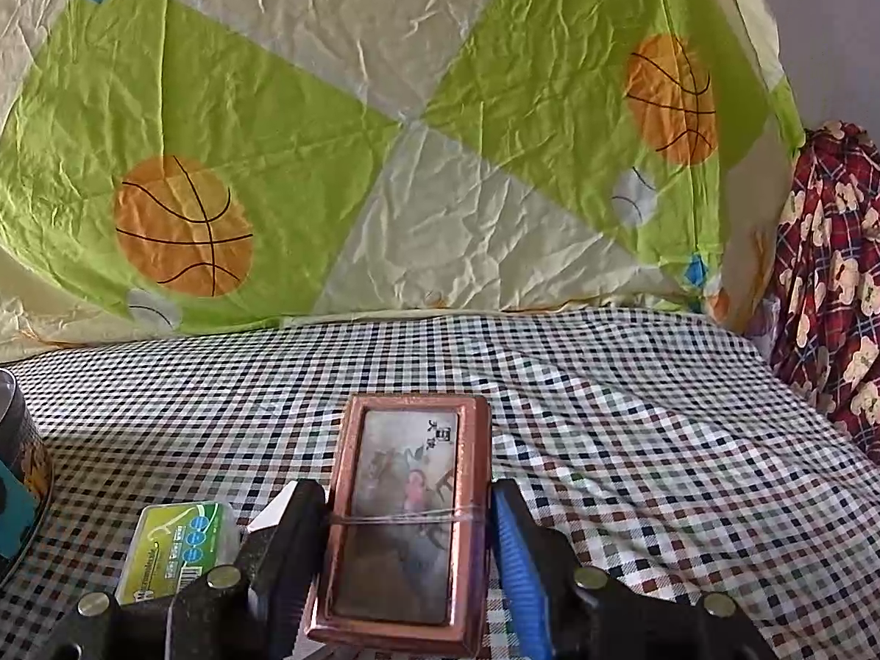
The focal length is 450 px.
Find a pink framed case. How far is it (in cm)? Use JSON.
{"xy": [359, 566], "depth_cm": 10.3}
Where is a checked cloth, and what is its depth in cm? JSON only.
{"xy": [649, 436], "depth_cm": 28.0}
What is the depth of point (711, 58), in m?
0.349
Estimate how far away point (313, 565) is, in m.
0.098
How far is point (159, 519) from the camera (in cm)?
19.4
